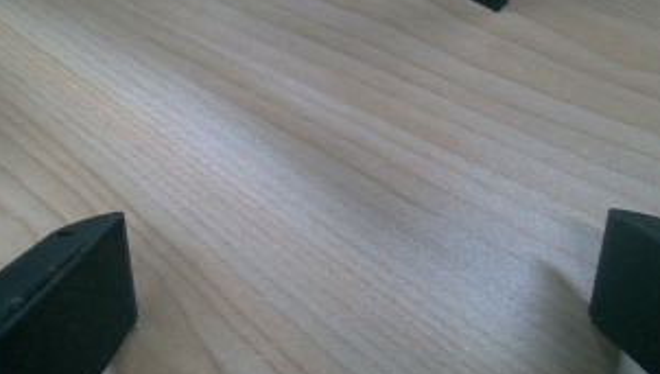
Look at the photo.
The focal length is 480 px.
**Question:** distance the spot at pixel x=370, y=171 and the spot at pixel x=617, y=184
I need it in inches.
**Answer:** Close to 2.3 in.

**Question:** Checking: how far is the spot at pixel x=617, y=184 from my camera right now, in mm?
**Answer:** I'd estimate 111 mm.

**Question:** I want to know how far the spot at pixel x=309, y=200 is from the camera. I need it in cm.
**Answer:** It's about 10.8 cm away.

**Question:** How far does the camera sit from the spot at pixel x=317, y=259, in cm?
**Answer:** Roughly 10.1 cm from the viewpoint.

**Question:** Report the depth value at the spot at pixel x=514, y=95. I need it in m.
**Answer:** The depth is 0.123 m.

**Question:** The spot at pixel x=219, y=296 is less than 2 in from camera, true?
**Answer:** no

